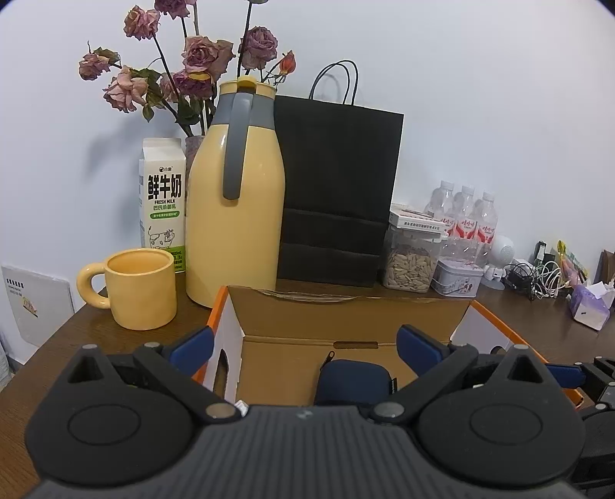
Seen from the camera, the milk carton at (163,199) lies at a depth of 42.0cm.
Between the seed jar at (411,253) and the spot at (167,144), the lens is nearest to the spot at (167,144).
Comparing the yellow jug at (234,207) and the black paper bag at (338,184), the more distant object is the black paper bag.
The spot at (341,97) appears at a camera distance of 53.4cm.
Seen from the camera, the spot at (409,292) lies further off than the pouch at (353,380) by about 29.3cm.
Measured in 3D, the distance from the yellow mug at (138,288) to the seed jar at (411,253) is 45.2cm.
